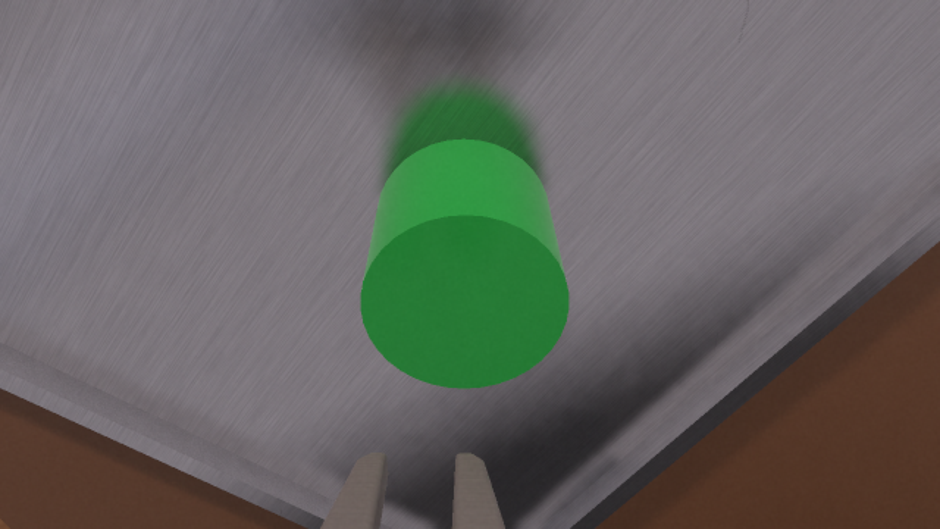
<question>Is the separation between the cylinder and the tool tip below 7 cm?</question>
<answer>Yes.</answer>
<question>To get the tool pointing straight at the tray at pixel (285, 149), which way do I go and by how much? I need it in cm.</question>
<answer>3.3 to the left, 2.7 up</answer>
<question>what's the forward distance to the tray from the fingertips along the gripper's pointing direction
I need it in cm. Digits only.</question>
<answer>6.4</answer>
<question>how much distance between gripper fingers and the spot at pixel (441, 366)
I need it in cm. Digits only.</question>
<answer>3.3</answer>
